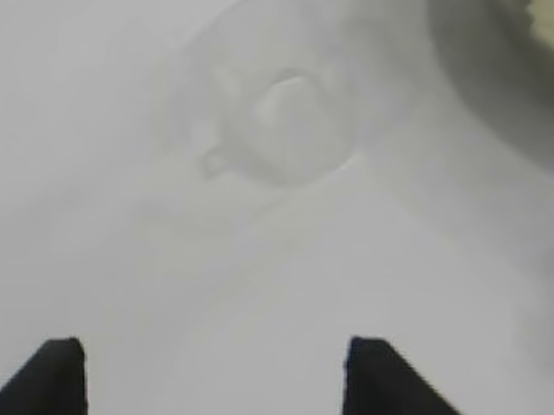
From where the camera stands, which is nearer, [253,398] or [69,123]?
[253,398]

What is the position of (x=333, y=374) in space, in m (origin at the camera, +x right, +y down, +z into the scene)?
(0.025, 0.076, 0.375)

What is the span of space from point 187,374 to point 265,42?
18.0 centimetres

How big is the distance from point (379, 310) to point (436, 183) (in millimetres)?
68

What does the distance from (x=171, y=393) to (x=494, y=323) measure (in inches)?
5.91

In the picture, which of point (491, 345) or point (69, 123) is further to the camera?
point (69, 123)

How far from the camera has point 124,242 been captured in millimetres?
414

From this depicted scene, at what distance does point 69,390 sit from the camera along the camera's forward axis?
10.6 centimetres

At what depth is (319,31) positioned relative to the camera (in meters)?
0.44

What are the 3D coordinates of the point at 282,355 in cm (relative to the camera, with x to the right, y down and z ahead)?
(0.2, 6.9, 38.2)

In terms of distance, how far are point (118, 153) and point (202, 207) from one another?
5.8cm

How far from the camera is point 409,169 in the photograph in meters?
0.40

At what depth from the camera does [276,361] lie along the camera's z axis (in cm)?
38.2

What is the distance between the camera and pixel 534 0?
1.376 ft

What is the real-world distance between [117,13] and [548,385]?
0.970 ft

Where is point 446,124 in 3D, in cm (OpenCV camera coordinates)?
(8.2, -4.0, 40.8)

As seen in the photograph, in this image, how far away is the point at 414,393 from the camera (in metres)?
0.10

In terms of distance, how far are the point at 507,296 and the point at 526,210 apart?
42mm

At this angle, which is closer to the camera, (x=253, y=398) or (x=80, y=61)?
(x=253, y=398)

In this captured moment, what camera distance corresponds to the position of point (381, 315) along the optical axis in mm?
381

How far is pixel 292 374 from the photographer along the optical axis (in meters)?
0.38
